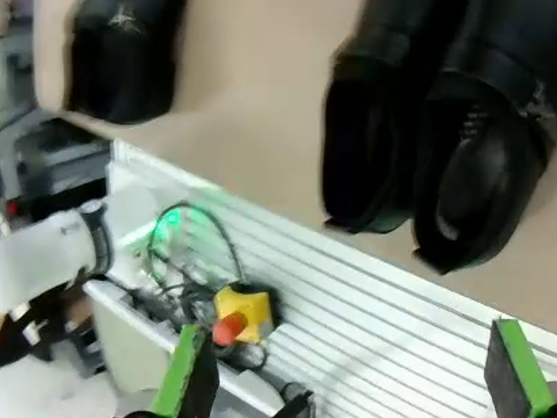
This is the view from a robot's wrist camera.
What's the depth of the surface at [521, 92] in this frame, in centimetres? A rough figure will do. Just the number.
23
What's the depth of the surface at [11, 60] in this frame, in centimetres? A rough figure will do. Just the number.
157
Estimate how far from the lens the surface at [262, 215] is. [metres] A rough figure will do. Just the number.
0.71
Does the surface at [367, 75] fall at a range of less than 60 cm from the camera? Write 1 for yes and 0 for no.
1
